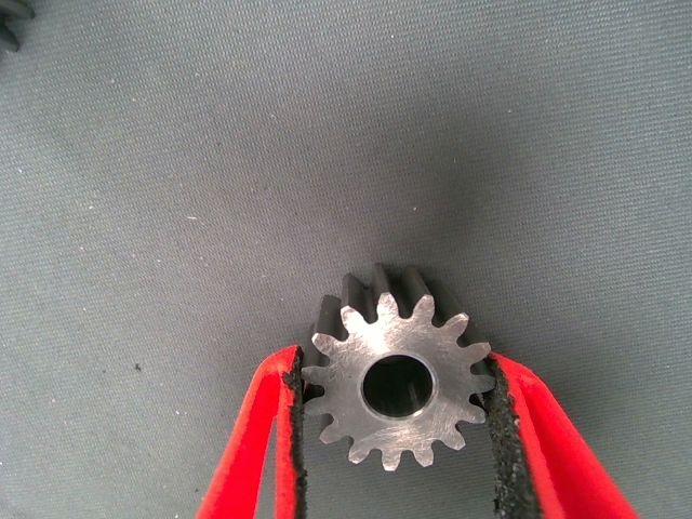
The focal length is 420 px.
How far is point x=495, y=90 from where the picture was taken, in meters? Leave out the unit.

0.099

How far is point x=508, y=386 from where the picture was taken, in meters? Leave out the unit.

0.083

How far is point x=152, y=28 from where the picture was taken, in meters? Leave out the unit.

0.095

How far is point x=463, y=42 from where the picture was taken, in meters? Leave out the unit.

0.096

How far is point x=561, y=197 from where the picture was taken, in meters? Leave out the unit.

0.105

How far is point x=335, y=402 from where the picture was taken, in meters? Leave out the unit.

0.089

